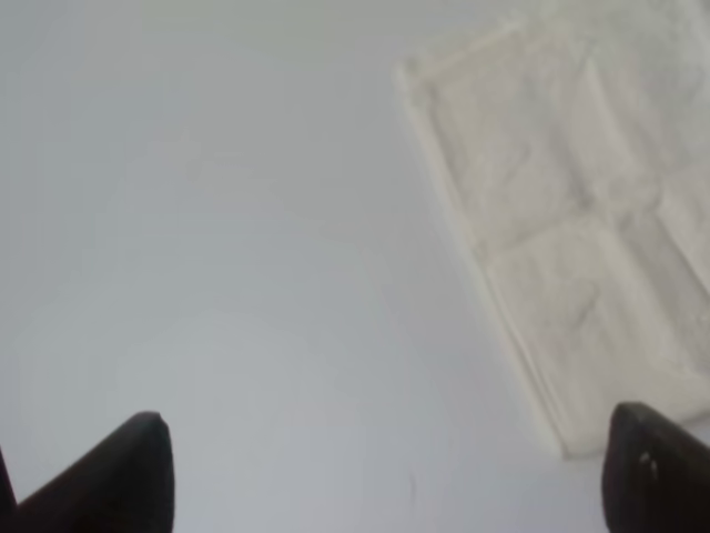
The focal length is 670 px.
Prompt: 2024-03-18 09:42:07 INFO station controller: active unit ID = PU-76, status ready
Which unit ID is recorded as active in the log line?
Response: PU-76

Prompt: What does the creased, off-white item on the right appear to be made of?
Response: Fabric, or a similar soft material

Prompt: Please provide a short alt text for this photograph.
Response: A creased, pale cloth lies on a plain light surface, with dark gripper tips at the lower corners.

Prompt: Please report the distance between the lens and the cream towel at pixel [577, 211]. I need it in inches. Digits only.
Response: 14.2

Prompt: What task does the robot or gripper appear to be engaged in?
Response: Possibly handling or folding a cloth

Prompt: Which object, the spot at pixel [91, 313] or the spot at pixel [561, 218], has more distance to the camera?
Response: spot at pixel [91, 313]

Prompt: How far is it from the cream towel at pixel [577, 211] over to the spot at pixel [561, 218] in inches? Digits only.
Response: 0.3

